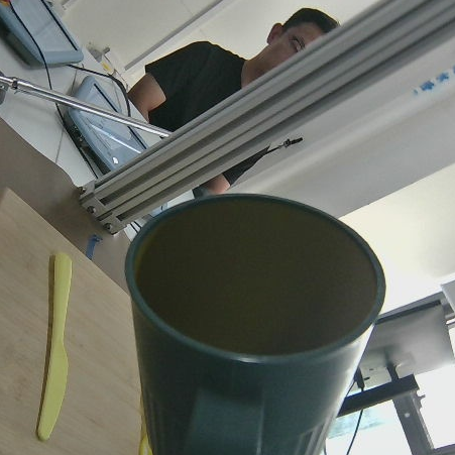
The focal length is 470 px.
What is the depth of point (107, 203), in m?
0.58
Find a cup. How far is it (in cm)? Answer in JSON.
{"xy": [266, 400], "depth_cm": 12.2}
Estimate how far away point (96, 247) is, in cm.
58.4
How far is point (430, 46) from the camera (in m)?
0.43
